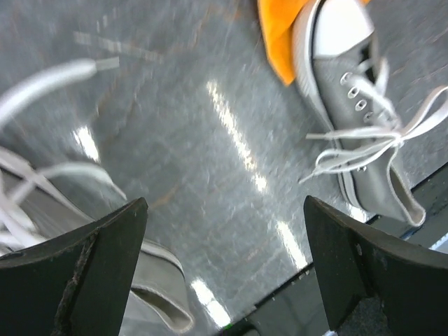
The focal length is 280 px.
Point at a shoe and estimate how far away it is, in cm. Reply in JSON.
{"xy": [341, 70], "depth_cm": 24.3}
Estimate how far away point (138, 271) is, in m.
0.22
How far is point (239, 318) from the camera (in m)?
0.33
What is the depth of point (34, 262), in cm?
6.4
